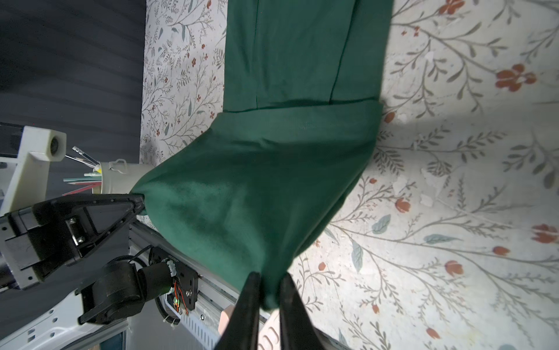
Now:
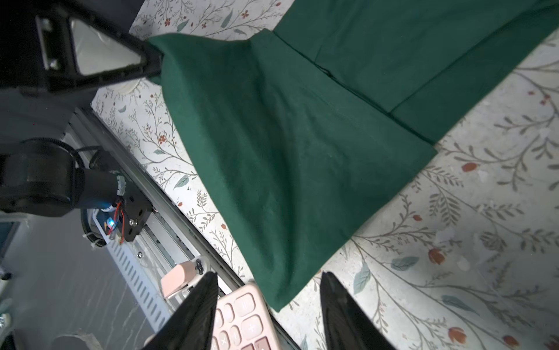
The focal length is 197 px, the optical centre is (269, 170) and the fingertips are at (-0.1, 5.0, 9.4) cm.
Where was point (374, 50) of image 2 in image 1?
[291, 72]
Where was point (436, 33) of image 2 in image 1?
[320, 32]
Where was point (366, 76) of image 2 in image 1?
[296, 91]
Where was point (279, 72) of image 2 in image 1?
[236, 131]
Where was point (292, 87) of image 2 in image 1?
[248, 132]
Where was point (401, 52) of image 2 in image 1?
[307, 61]
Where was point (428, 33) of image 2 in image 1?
[315, 36]
